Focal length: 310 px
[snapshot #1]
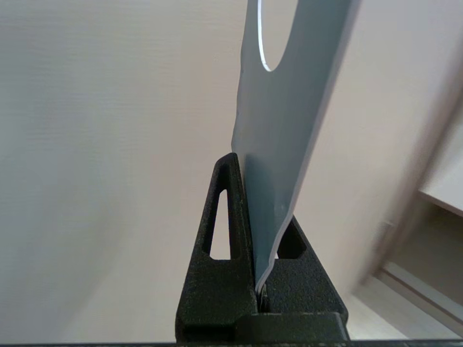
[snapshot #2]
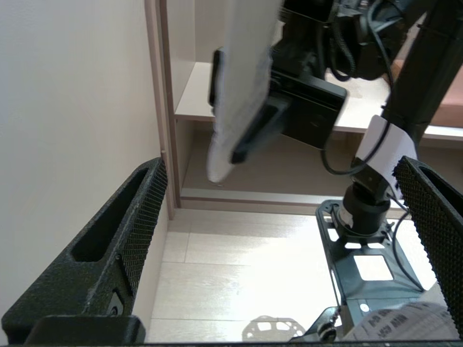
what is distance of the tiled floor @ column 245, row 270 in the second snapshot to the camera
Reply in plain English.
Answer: Somewhere near 104 centimetres.
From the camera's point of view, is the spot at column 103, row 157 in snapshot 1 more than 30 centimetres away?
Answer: nope
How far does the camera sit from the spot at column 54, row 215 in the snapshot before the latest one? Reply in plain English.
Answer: Close to 18 centimetres.
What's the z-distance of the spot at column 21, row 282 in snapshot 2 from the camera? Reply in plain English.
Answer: Roughly 33 centimetres.
